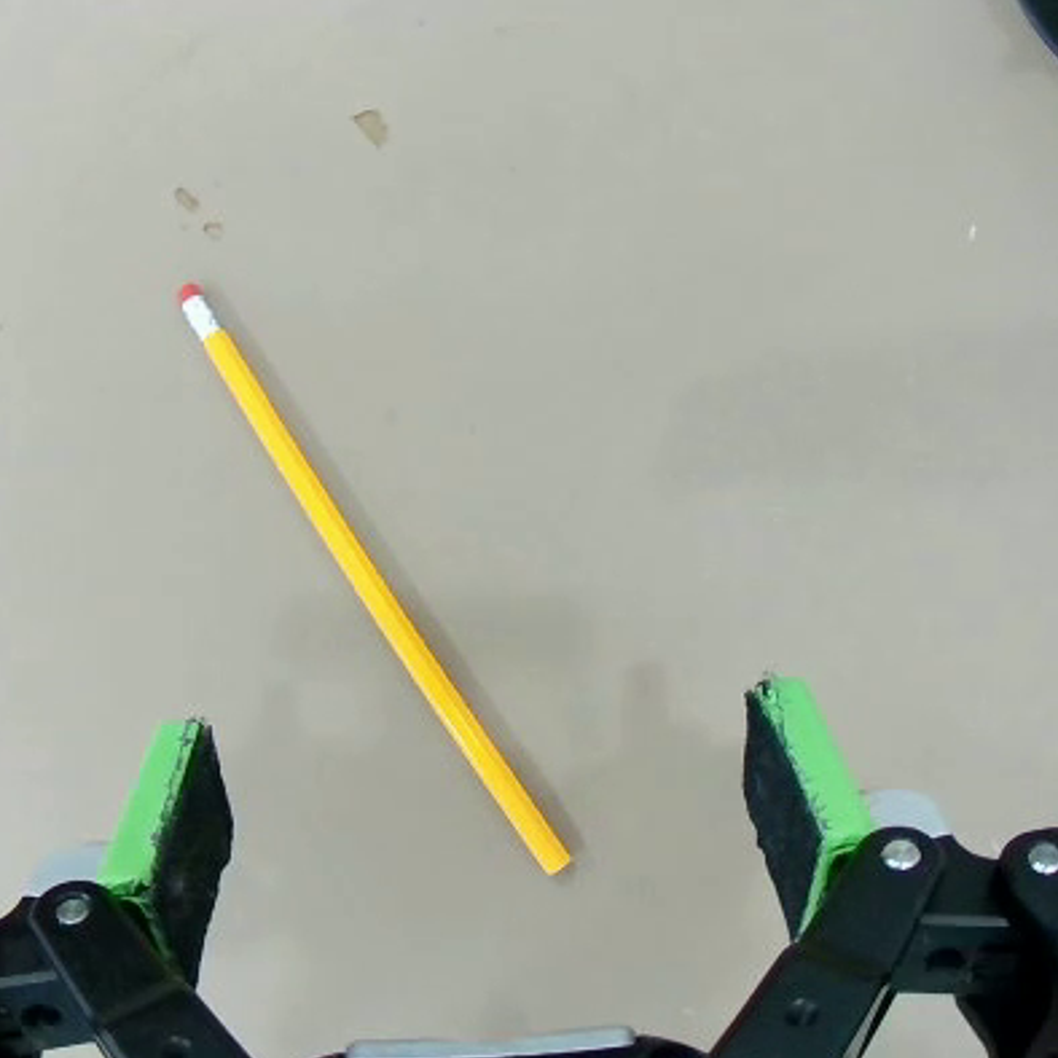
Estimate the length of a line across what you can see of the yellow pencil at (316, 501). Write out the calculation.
Actual size: about 18.4 cm
Edge pixels: (180, 293), (557, 868)
Apparent size = sqrt((557 - 180)^2 + (868 - 293)^2) = 688 px
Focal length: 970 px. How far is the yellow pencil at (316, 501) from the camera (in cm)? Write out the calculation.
Depth = focal length * actual size / apparent size = 970 * 18.4 / 688 = 25.9 cm
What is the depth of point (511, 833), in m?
0.239
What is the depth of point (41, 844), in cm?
25.9
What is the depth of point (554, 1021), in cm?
23.1
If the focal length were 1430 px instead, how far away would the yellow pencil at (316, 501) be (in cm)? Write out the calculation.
Depth = focal length * actual size / apparent size = 1430 * 18.4 / 688 = 38.2 cm
